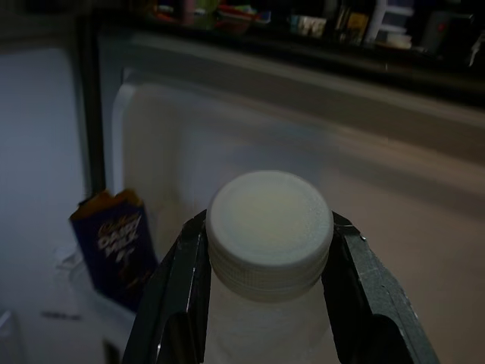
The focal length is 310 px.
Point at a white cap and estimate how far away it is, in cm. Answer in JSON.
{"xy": [270, 227], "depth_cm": 8.2}
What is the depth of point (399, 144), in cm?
17.2
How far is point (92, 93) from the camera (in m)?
0.210
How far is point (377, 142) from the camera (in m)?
0.175
